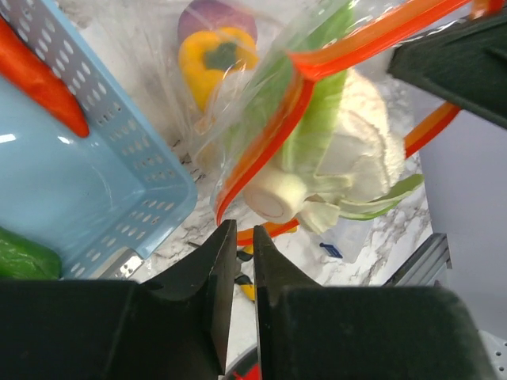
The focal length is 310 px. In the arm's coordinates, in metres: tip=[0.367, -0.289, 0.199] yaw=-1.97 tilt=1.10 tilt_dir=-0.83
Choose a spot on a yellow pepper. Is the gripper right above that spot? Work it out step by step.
Yellow pepper: at (210, 55)
Spot straight below the gripper: (164, 227)
Offset right in the image ≈ 0.037 m
Offset up in the image ≈ 0.141 m
Image right, in the arm's axes = (cos(yaw), sin(yaw)) = (cos(-1.97), sin(-1.97)) = (-0.389, -0.921)
Image up, in the arm's axes = (-sin(yaw), cos(yaw)) = (0.921, -0.389)
Move = offset right · image right + offset up · image up = 0.037 · (-0.389, -0.921) + 0.141 · (0.921, -0.389) = (0.115, -0.089) m
Target = tip + move = (0.367, -0.289) + (0.115, -0.089) = (0.482, -0.378) m
Length of the move = √(0.115² + (-0.089)²) = 0.145 m
Lined up (within 0.02 m)? 0.145 ≥ 0.02, so no
